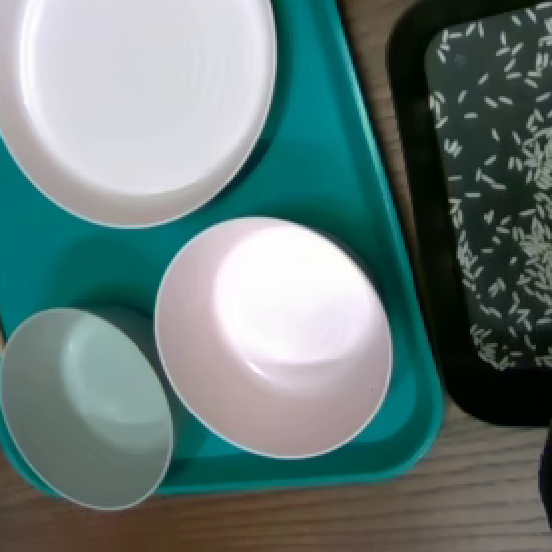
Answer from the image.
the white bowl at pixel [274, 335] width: 13 centimetres.
